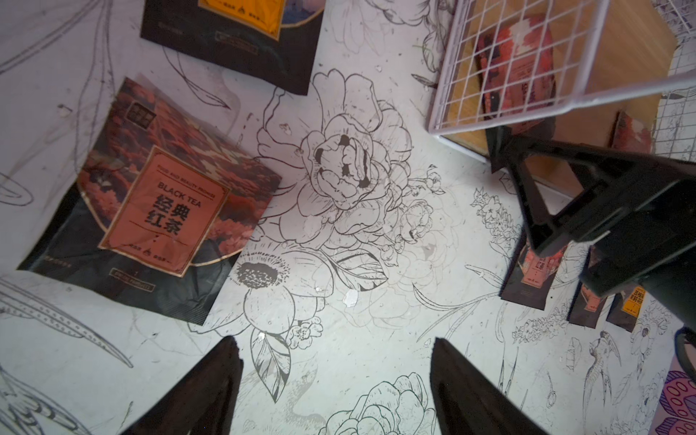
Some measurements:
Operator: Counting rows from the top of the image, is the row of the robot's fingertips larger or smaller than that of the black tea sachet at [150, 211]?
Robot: larger
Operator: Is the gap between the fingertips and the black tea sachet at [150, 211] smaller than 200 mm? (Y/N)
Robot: Y
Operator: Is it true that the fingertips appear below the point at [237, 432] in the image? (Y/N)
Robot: N
